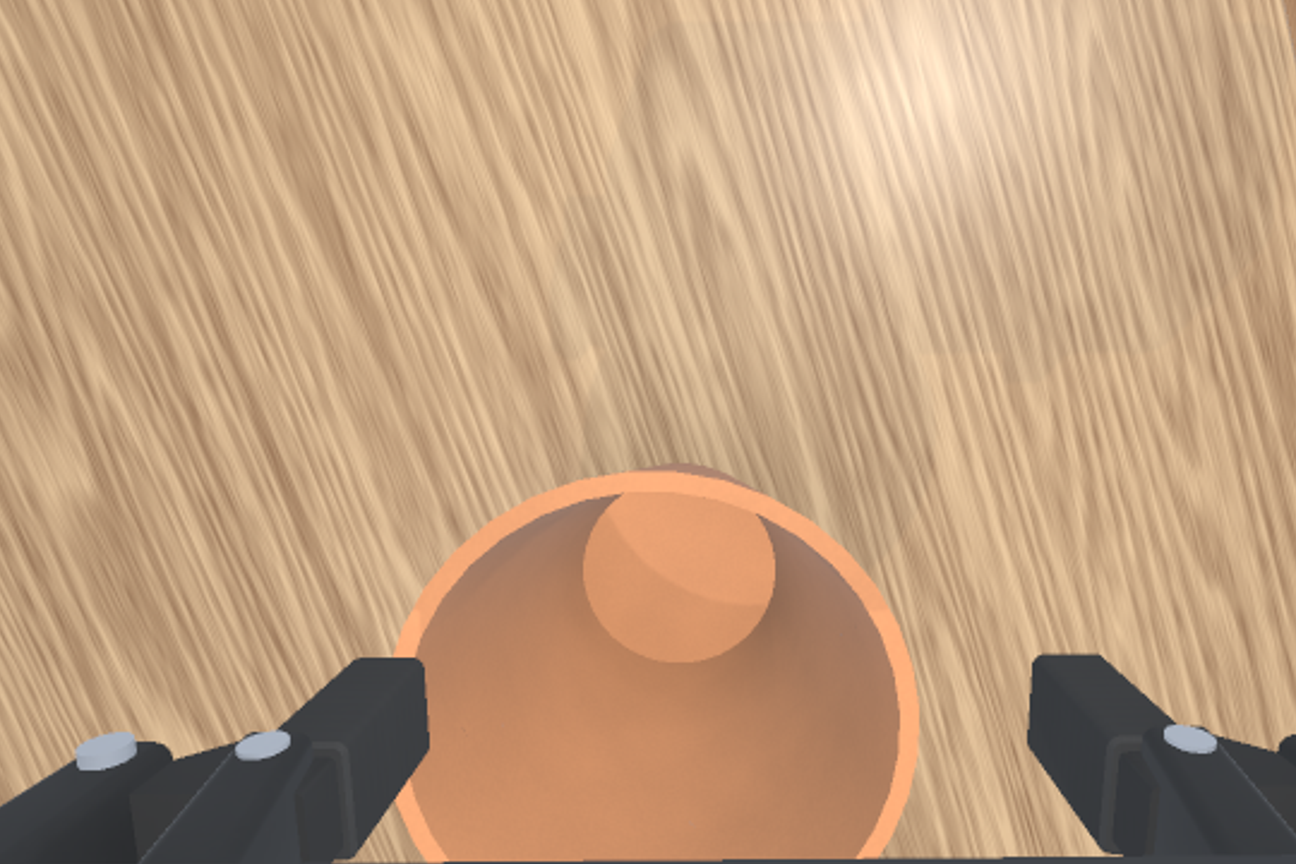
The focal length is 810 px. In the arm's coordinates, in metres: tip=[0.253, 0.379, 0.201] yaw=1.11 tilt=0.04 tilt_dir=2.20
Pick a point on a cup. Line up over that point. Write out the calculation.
Cup: pixel (658, 682)
Going straight down, the gripper lands at: (721, 524)
Gap right in the image ≈ -0.016 m
Gap up in the image ≈ -0.039 m
Image right, in the arm's axes = (cos(yaw), sin(yaw)) = (cos(1.11), sin(1.11)) = (0.445, 0.896)
Image up, in the arm's axes = (-sin(yaw), cos(yaw)) = (-0.896, 0.445)
Move = gap right × image right + gap up × image up = -0.016 × (0.445, 0.896) + (-0.039) × (-0.896, 0.445) = (0.028, -0.032) m
Target = tip + move = (0.253, 0.379) + (0.028, -0.032) = (0.281, 0.347) m
Length of the move = √(0.028² + (-0.032)²) = 0.043 m
Lined up to begin with (within 0.02 m)? 0.043 ≥ 0.02, so no
